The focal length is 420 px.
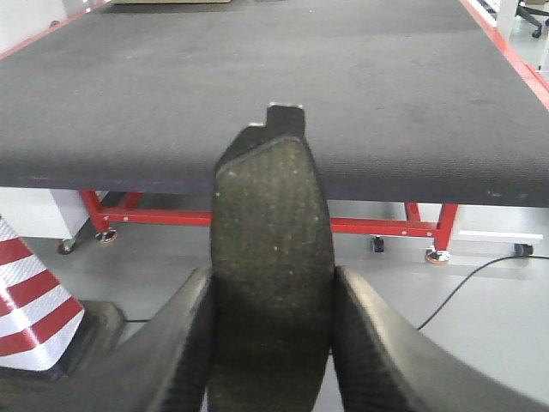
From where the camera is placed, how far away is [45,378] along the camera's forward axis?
1.227m

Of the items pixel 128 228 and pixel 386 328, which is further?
pixel 128 228

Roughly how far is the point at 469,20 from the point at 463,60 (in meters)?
0.298

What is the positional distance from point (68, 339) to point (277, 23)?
1101 millimetres

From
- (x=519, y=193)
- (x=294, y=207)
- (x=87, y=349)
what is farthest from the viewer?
(x=87, y=349)

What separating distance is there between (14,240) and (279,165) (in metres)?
1.161

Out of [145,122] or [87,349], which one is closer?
[145,122]

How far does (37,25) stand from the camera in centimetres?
133.8

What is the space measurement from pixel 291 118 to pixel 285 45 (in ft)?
3.180

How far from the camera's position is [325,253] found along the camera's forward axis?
118mm

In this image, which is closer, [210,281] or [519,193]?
[210,281]

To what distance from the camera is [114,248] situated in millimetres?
1787

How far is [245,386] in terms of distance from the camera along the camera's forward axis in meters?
0.122

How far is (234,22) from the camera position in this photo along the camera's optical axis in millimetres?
1229

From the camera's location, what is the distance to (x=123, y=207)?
5.712 feet

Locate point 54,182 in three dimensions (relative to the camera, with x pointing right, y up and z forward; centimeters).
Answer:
(-37.6, 1.9, 73.4)

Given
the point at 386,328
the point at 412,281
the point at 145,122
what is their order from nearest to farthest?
the point at 386,328 < the point at 145,122 < the point at 412,281

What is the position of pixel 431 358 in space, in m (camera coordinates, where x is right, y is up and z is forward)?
(0.028, -0.029, 0.076)

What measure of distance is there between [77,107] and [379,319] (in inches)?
33.82

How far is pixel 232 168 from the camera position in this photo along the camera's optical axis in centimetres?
11.2

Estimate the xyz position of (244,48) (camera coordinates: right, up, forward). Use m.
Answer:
(-0.069, 0.351, 1.031)

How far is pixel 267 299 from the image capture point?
0.121m

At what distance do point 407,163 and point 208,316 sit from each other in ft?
1.765
